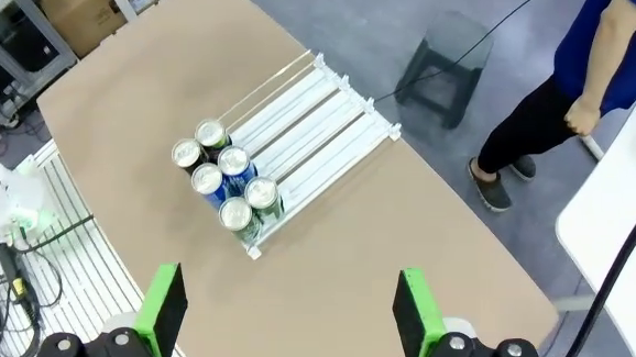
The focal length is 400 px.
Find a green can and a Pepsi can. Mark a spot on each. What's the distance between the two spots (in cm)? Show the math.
Green can: pixel (263, 197), depth ≈ 61.6 cm
Pepsi can: pixel (236, 166), depth ≈ 63.6 cm
Offset in the image plane ≈ 6.6 cm
Depth offset = 63.6 − 61.6 = 2.0 cm
Straight-line distance = √(offset in the image plane² + depth offset²) = √(6.6² + 2.0²) = 6.9 cm
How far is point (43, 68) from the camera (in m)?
1.829
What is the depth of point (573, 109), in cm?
81.6
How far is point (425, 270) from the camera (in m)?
0.685
